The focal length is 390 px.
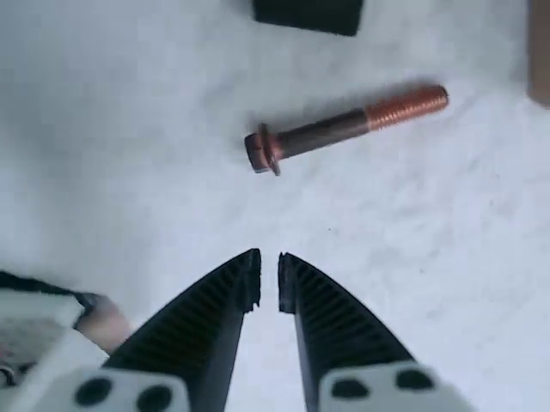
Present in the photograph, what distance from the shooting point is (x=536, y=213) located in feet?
0.540

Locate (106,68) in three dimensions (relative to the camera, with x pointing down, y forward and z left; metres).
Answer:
(-0.052, 0.147, 0.067)

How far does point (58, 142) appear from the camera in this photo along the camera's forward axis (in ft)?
0.524

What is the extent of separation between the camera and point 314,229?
0.173 metres

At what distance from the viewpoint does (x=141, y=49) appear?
144 millimetres

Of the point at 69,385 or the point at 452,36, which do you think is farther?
the point at 452,36

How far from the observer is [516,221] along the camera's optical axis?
165mm

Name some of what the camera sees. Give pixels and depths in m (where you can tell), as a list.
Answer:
- black sleeve (307, 13)
- copper bolt (343, 128): 0.148 m

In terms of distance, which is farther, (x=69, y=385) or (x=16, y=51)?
(x=16, y=51)

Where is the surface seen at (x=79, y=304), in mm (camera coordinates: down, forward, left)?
(49, 192, 101)

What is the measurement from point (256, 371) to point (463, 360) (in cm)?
10.7

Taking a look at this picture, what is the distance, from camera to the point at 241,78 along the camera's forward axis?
147 mm

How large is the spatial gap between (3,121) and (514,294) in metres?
0.234

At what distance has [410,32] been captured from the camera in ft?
0.452

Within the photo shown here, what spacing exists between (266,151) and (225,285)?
0.190ft

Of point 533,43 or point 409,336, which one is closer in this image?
point 533,43

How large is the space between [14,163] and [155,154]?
6.1 cm

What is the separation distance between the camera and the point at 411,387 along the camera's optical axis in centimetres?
7.5
